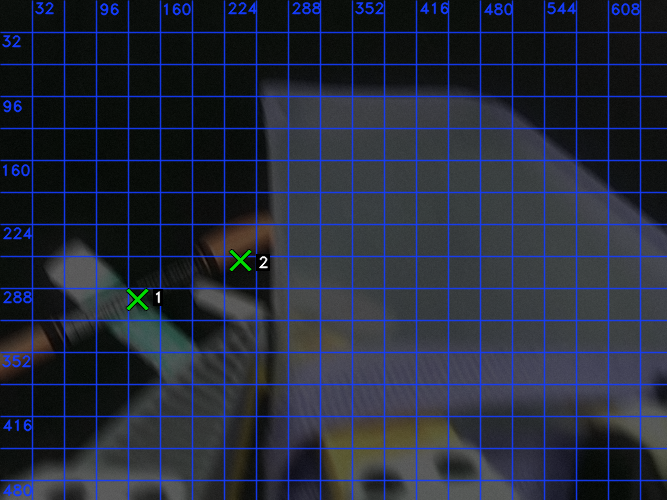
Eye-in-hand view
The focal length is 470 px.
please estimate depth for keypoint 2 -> 253 millimeters
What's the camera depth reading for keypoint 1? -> 215 millimeters
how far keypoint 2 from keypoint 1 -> 57 millimeters
